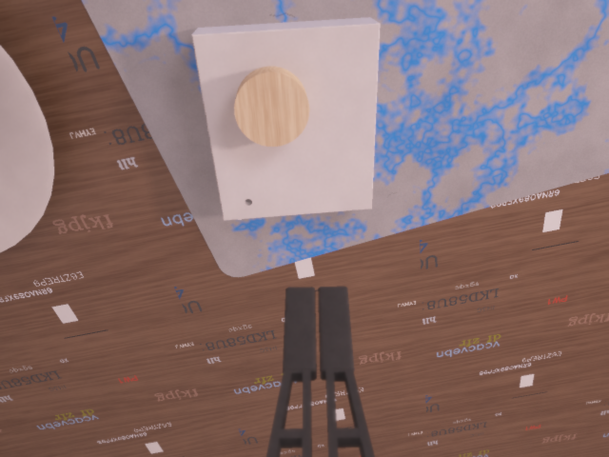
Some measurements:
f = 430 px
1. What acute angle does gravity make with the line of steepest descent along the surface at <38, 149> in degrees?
69°
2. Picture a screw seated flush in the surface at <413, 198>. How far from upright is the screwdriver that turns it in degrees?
0°
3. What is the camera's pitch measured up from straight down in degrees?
33°
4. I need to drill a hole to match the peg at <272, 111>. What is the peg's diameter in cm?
3cm
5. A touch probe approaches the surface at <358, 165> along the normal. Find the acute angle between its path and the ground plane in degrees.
90°
